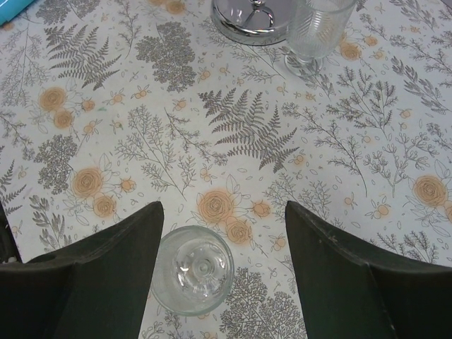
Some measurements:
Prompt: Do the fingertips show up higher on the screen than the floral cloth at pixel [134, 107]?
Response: no

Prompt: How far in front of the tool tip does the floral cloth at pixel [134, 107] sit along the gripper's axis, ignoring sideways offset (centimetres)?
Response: 23.9 centimetres

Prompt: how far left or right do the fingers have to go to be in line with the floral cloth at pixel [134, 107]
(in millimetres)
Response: left 129 millimetres

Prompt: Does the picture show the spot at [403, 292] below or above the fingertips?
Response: below

